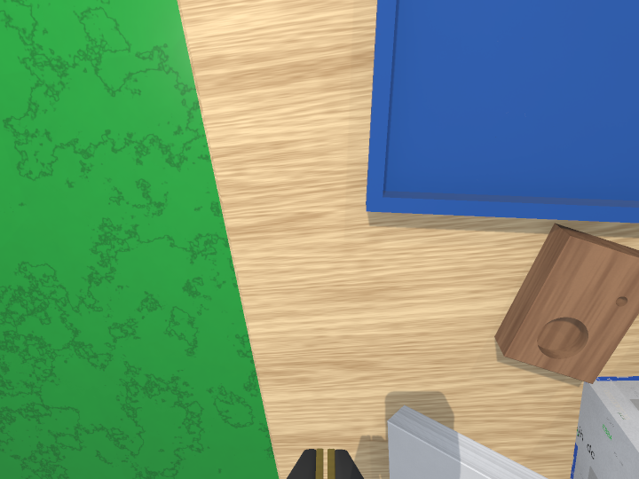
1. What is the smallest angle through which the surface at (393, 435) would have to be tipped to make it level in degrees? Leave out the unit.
39
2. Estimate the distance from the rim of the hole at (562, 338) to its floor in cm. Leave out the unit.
0.8
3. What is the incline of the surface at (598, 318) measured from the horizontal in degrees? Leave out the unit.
0
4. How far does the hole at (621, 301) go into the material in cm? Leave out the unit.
0.3
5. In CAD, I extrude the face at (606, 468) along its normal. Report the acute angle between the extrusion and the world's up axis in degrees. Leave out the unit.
90
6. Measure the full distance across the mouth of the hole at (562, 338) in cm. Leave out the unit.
2.3
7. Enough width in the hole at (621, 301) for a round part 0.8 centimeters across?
No
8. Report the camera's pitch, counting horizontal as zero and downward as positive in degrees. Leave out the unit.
69
